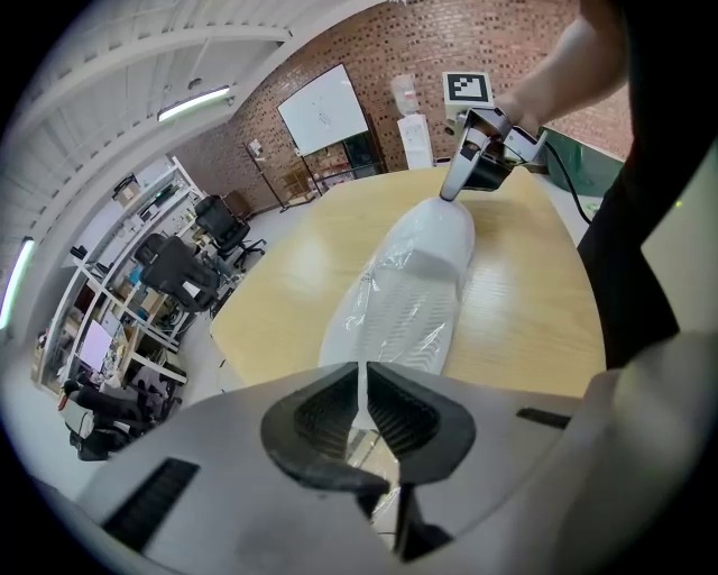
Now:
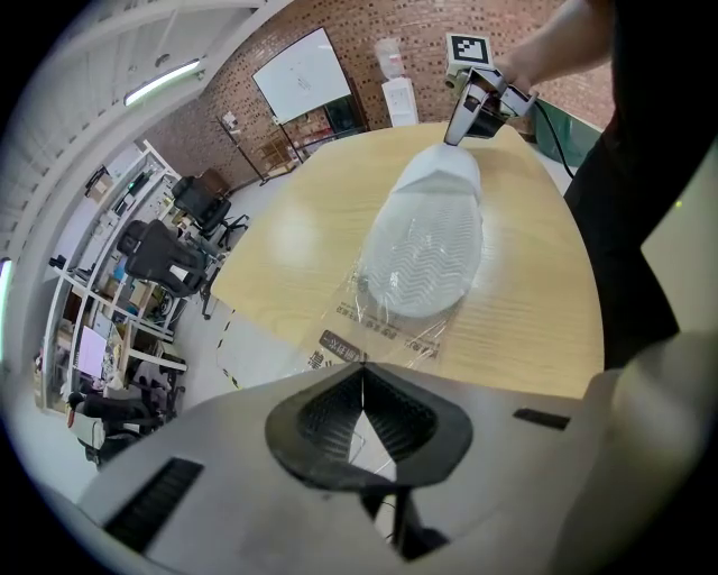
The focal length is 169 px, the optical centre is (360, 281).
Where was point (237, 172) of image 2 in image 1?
[259, 197]
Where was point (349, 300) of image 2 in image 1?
hidden
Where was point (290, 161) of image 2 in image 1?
[309, 191]
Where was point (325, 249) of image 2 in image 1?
[312, 315]
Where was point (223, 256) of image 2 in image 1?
[237, 278]
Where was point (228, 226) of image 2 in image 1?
[245, 248]
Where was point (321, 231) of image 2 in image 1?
[312, 292]
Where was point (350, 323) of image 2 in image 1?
hidden
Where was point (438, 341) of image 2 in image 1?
hidden
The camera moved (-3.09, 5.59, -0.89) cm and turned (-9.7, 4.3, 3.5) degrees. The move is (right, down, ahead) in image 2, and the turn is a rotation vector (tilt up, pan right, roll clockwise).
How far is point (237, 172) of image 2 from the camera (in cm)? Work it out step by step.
In image 1: (259, 197)
Lens distortion: too large to triangulate
Depth ≈ 318.0 cm
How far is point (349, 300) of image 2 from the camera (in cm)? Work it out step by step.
In image 1: hidden, so can't triangulate
Depth ≈ 17.4 cm
